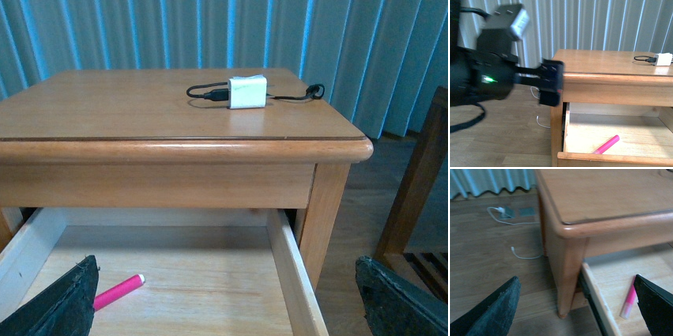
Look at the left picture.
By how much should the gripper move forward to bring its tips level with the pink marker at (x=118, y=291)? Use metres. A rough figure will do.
roughly 0.21 m
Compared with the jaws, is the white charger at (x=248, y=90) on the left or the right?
right
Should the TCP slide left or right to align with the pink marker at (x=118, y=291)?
left
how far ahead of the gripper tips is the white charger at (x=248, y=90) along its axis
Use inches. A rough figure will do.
roughly 13 in
